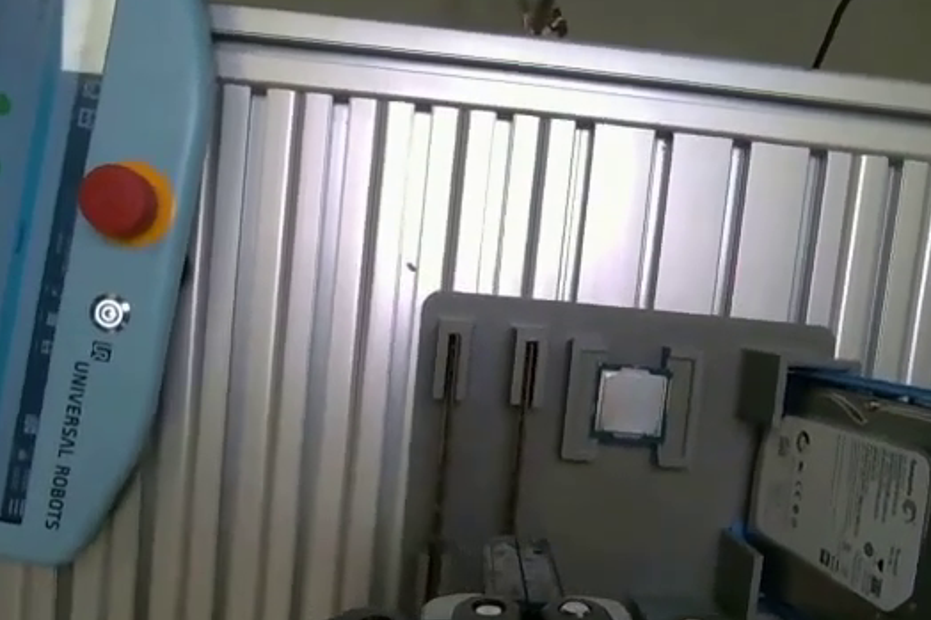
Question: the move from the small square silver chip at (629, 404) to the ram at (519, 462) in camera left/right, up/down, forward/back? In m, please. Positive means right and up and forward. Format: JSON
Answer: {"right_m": -0.052, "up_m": -0.029, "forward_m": 0.007}

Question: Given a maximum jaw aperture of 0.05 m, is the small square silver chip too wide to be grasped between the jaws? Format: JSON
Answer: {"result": false}

